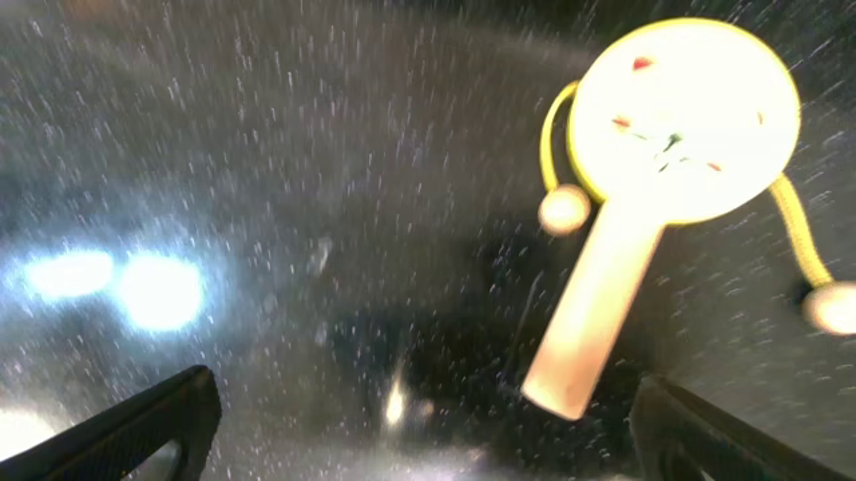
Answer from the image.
(1) Fingertips to the small rattle drum at (676,120), what's the distance?
A. 3.3 inches B. 1.6 inches
Solution: A. 3.3 inches
